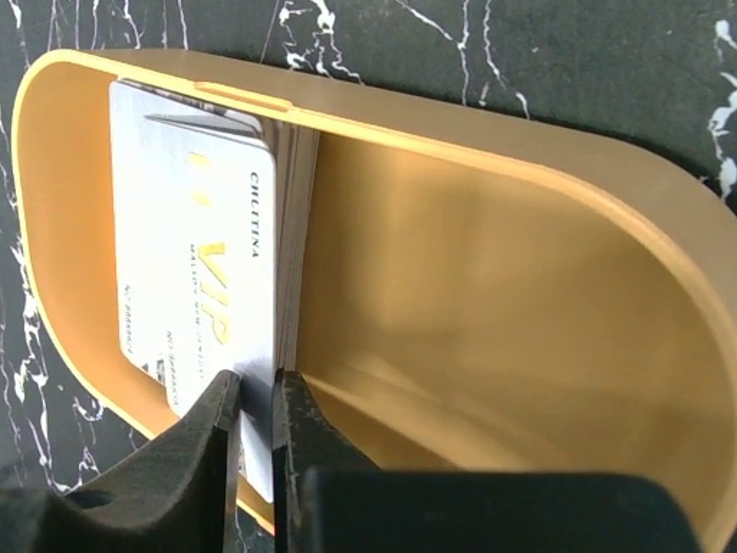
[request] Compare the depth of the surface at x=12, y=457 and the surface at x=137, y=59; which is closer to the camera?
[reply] the surface at x=137, y=59
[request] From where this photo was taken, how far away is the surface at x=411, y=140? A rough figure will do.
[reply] about 4 inches
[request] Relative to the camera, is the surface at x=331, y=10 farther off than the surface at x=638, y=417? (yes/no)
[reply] yes
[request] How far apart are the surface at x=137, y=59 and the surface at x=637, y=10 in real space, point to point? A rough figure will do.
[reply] about 4 inches
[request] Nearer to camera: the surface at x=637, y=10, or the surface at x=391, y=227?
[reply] the surface at x=637, y=10
